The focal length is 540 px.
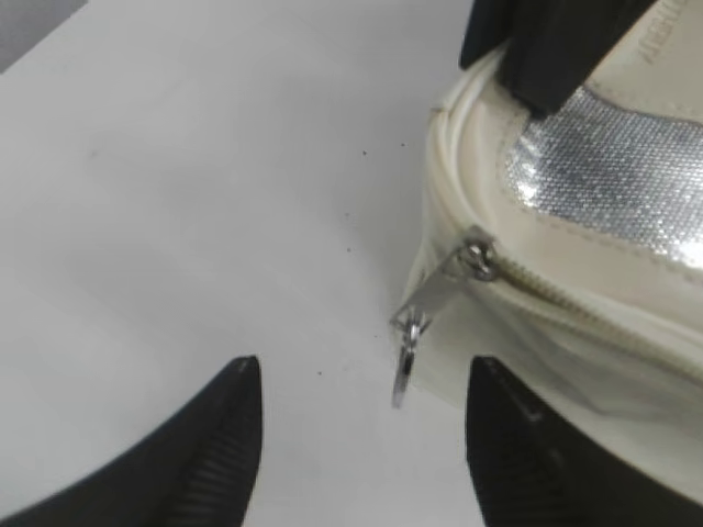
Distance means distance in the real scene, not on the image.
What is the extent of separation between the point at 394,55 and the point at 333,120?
4.8 centimetres

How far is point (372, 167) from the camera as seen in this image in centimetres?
25.3

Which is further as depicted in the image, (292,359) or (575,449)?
(292,359)

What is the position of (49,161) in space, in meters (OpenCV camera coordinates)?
(-0.143, -0.041, 0.255)

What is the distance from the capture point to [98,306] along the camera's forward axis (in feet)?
0.756

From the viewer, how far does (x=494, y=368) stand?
10.9 cm

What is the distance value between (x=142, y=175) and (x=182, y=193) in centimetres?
2.2

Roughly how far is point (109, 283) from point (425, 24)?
0.199m

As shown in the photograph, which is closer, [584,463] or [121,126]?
[584,463]

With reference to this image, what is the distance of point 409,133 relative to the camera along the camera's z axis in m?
0.259

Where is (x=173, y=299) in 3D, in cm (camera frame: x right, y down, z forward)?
(-7.8, 2.2, 23.2)

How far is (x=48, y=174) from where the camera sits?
0.253 meters

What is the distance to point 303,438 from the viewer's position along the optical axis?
0.213m

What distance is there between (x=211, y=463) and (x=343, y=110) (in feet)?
0.677

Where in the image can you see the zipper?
(423,318)

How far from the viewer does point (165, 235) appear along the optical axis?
0.796 ft

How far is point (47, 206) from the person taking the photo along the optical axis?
24.7cm
